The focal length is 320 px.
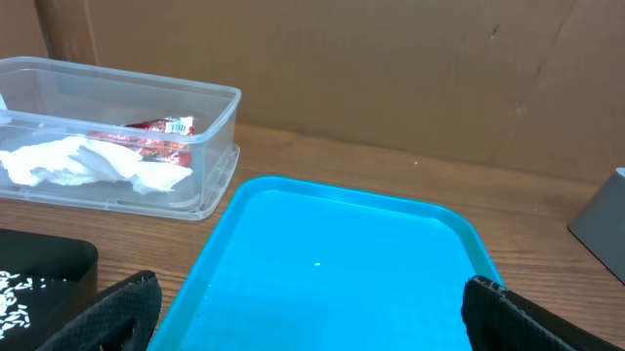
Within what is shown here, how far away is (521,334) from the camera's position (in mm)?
70

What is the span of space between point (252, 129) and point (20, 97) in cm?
33.0

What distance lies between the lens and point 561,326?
0.211ft

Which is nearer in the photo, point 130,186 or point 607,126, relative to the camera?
point 130,186

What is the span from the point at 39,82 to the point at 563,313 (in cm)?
70.5

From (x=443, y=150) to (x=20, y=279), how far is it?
0.619 meters

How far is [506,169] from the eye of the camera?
0.617 meters

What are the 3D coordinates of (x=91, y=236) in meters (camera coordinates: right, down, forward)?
(-0.224, 0.060, 0.316)

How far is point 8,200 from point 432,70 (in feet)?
1.983

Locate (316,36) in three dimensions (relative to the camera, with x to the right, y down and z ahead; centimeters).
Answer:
(0.5, -23.2, 52.3)

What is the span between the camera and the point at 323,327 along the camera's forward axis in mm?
267

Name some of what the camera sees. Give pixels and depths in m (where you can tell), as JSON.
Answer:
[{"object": "clear plastic container", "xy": [220, 124]}, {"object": "crumpled red foil wrapper", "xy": [154, 138], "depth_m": 0.306}]

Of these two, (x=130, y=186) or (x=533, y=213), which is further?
(x=533, y=213)

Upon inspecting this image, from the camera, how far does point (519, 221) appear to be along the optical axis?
46.1 cm

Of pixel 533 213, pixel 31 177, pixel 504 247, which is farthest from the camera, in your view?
pixel 533 213

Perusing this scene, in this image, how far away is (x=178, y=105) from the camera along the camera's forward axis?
1.470 ft

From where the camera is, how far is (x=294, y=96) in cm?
57.7

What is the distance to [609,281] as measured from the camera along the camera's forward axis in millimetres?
378
